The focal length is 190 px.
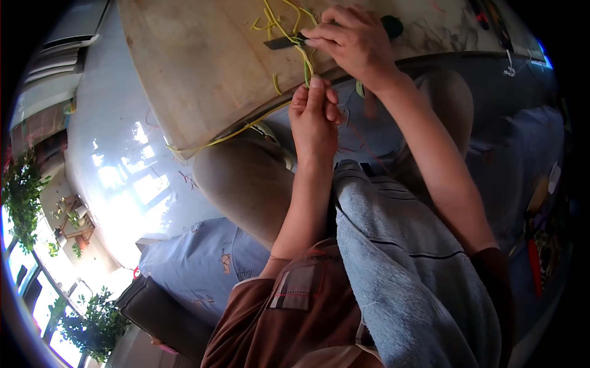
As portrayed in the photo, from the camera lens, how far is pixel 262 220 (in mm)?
315

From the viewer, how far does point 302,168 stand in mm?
250

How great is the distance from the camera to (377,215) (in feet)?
0.68

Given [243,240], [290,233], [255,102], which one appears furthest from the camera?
[243,240]

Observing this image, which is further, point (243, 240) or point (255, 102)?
point (243, 240)

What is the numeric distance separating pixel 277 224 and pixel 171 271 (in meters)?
0.60

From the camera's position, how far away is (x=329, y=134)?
235 millimetres

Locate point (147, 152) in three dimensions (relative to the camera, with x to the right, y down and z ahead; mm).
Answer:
(-2170, -639, 2209)

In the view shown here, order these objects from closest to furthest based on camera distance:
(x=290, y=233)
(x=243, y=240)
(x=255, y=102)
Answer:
(x=255, y=102), (x=290, y=233), (x=243, y=240)

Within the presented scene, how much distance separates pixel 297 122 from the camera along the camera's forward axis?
231 mm

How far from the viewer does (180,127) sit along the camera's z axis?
27.1cm

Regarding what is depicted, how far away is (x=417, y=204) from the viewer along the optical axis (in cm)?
23.8

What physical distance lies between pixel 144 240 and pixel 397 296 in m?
1.67

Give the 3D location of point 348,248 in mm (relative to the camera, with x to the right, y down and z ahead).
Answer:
(62, 58, 191)

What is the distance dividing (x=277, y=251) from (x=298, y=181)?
140 mm

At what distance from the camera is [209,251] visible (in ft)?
1.91

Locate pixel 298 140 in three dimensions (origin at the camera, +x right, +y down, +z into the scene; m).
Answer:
(0.010, -0.070, 0.240)

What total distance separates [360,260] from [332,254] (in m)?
0.05

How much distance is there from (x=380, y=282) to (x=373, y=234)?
0.06 m

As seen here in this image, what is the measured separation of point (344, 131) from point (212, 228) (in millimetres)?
648

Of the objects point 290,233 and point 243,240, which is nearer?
point 290,233

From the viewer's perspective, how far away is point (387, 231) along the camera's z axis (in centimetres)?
18.3
